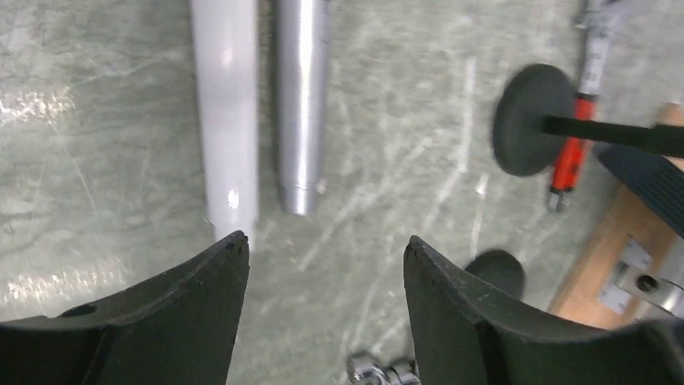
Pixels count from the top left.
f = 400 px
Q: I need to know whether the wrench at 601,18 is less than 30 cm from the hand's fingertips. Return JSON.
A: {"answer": false}
